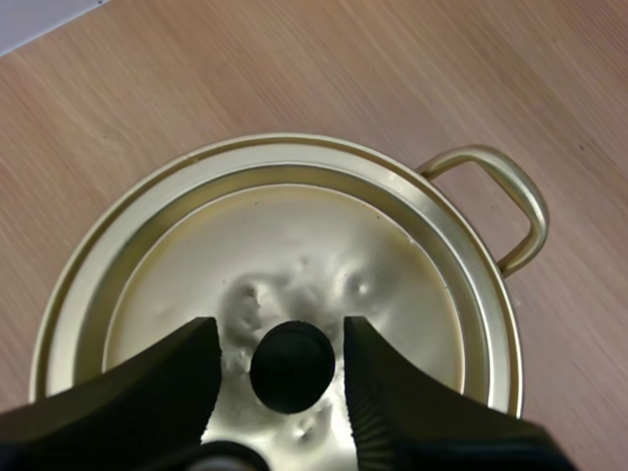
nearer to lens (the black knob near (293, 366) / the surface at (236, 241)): the black knob near (293, 366)
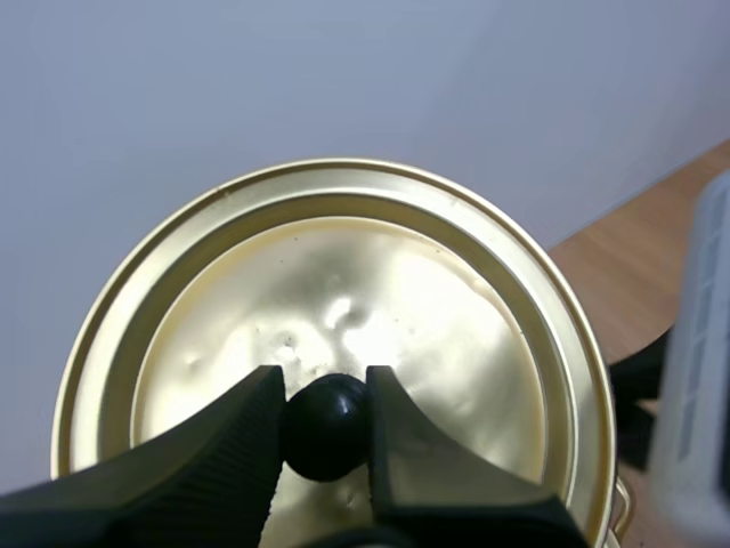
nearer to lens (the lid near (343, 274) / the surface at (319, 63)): the lid near (343, 274)
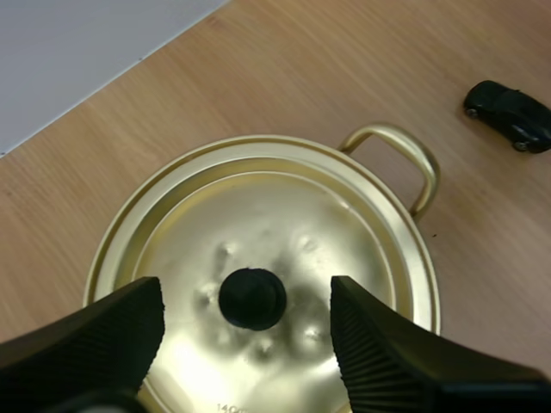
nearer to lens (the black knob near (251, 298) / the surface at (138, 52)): the black knob near (251, 298)
